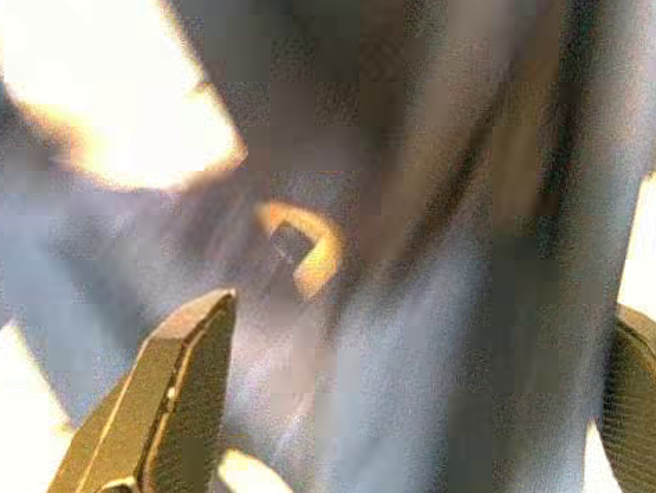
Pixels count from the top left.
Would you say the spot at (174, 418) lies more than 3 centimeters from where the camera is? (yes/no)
Yes.
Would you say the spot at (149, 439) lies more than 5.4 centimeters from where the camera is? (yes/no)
Yes.
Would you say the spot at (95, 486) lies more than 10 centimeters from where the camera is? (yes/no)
No.
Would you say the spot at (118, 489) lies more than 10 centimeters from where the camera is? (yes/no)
No.
